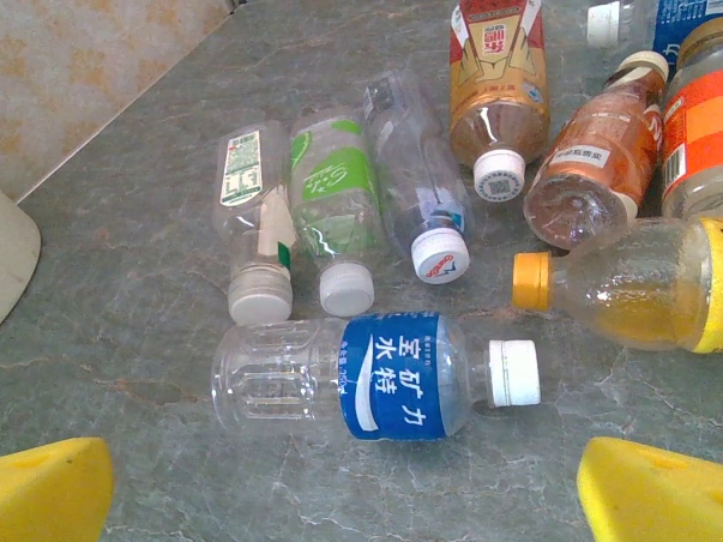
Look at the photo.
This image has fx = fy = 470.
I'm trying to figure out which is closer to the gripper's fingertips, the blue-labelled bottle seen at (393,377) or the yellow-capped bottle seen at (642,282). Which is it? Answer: The blue-labelled bottle
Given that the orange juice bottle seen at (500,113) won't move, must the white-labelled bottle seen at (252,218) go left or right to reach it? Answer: Right
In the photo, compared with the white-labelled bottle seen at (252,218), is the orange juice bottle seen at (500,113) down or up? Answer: Up
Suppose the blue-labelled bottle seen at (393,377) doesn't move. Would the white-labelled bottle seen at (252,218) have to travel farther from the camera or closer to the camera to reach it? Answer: Closer
